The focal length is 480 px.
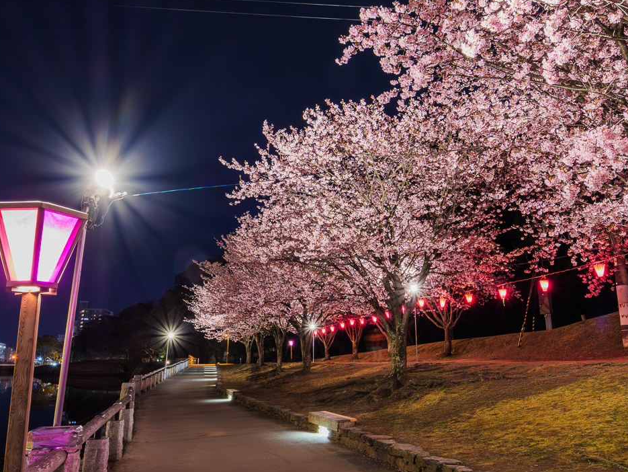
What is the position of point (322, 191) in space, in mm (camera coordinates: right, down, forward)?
(402, -1638, 18223)

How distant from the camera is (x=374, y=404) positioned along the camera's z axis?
1541 centimetres

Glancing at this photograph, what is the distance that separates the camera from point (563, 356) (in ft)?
68.7

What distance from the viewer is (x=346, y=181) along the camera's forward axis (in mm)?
18120

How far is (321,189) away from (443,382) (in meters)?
8.23

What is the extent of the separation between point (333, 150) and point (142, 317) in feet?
220

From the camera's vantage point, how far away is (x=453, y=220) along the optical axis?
19.4 m

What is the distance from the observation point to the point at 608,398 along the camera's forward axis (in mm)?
9722

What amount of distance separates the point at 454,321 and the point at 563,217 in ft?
59.9

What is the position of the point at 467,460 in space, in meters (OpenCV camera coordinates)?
(2.61, 3.82, 7.79)

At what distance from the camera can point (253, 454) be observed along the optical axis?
10.1 metres

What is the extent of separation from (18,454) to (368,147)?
15429mm

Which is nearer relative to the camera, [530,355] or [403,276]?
[403,276]

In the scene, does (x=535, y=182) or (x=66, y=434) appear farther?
(x=535, y=182)

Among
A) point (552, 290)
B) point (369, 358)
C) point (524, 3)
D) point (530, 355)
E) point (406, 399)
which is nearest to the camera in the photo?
point (524, 3)

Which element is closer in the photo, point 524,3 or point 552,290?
point 524,3

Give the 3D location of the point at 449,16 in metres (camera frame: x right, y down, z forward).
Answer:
(2.89, -4.64, 10.08)

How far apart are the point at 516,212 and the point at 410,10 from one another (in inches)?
728

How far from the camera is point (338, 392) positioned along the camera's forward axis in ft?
62.5

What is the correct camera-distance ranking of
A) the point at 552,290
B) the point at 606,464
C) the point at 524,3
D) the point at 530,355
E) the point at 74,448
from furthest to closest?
1. the point at 552,290
2. the point at 530,355
3. the point at 524,3
4. the point at 606,464
5. the point at 74,448

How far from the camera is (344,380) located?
22428 millimetres

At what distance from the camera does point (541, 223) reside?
19881mm

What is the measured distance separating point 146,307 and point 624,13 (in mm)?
82303
